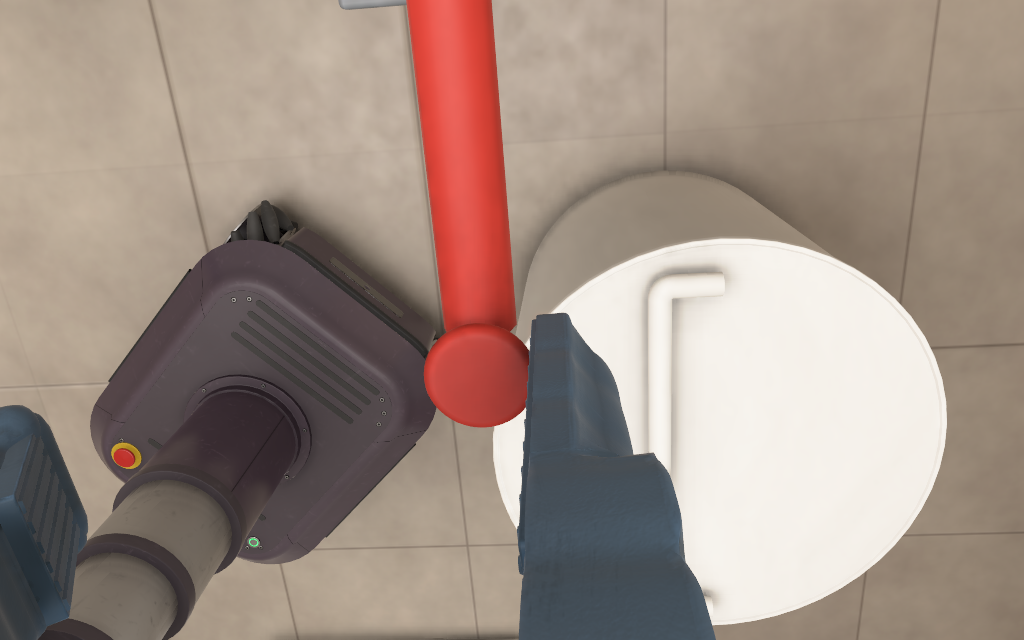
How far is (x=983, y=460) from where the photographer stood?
4.277ft

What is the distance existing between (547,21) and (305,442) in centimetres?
72.5

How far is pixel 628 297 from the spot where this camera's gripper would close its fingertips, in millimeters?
563

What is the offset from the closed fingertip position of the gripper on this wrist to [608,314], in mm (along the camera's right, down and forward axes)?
(92, -21, 559)

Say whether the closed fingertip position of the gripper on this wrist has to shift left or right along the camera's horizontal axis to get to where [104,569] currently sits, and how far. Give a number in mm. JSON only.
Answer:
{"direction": "left", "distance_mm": 427}

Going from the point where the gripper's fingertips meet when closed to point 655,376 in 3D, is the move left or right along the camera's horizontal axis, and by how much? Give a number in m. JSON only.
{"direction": "right", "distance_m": 0.139}

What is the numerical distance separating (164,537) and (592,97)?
0.82 metres

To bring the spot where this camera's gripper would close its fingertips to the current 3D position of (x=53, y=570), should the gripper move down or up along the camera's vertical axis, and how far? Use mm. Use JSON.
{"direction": "down", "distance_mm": 36}

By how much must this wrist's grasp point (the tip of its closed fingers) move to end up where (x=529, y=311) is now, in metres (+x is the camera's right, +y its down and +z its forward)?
(0.015, -0.026, 0.703)

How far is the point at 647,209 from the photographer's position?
90.7 centimetres

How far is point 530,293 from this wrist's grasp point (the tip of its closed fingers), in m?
0.79

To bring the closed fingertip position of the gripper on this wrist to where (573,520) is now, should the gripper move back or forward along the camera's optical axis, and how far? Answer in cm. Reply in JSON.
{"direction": "back", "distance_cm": 9.1}

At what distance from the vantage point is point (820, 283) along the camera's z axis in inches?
28.63

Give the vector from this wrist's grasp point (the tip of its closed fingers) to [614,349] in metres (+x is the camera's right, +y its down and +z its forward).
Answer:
(0.100, 0.015, 0.573)

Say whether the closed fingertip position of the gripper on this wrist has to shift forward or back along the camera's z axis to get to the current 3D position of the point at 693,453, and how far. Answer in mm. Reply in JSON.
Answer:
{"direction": "forward", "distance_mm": 613}

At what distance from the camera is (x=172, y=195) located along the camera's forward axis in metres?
1.21

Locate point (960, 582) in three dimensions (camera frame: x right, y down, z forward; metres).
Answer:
(0.854, 0.500, 1.403)

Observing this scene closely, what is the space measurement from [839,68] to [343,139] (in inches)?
29.65

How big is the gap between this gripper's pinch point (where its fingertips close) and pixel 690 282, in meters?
0.54

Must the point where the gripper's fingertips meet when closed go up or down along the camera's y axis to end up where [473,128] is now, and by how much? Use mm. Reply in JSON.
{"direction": "up", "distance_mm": 61}
